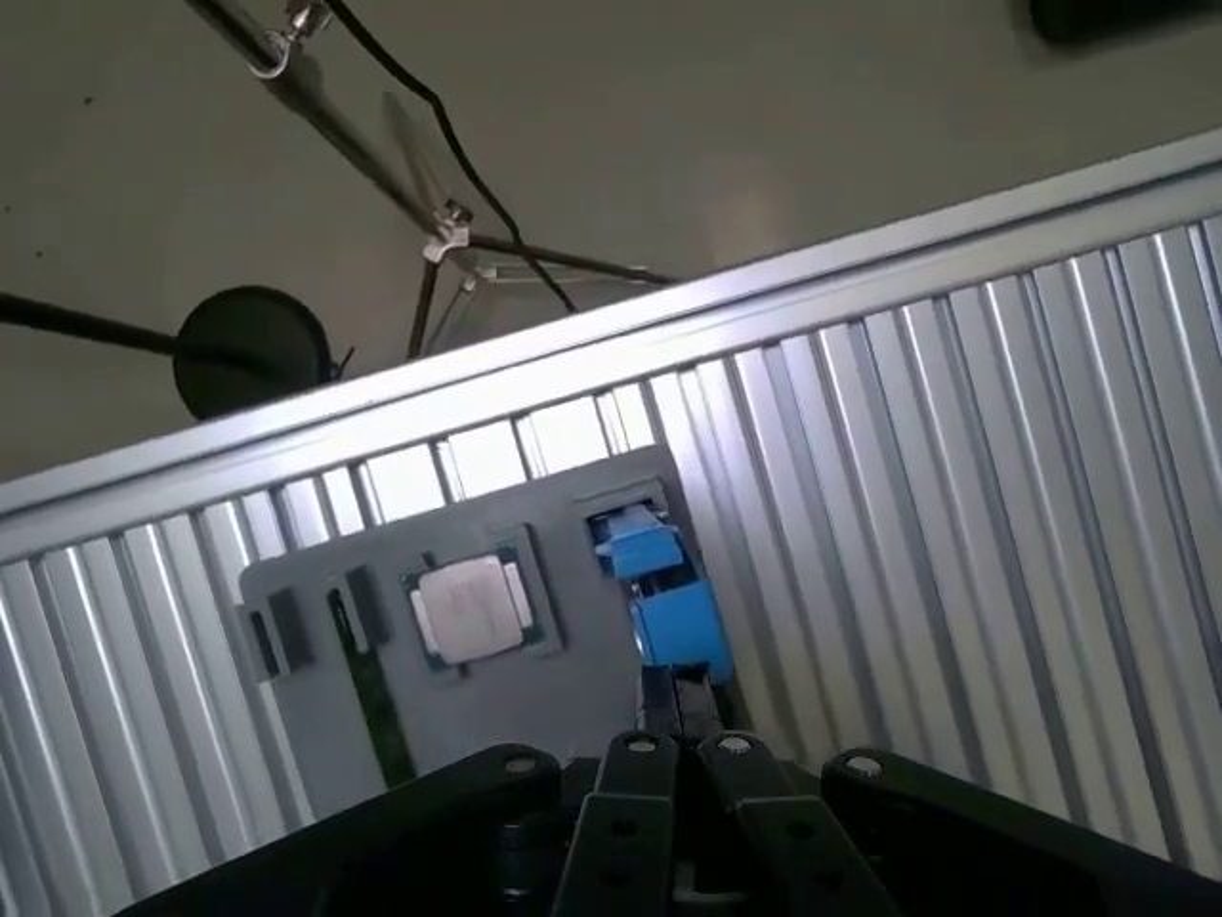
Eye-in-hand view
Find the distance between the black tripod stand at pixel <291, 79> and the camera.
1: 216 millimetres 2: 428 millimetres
2: 428 millimetres
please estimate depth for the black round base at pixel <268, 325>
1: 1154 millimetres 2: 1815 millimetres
1: 1154 millimetres
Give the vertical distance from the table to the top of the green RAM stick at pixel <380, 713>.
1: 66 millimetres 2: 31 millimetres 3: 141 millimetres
2: 31 millimetres
